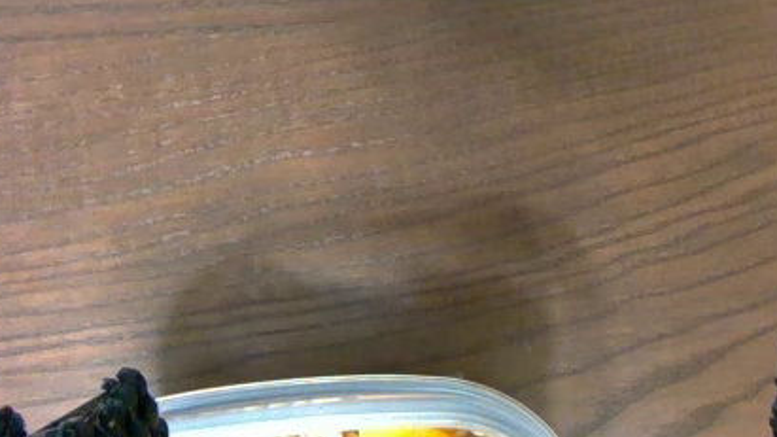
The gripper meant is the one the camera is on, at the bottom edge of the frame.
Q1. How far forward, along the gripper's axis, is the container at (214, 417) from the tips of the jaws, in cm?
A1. 4.9 centimeters.

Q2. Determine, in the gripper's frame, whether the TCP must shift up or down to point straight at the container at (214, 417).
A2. Down.

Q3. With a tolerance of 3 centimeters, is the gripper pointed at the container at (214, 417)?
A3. No

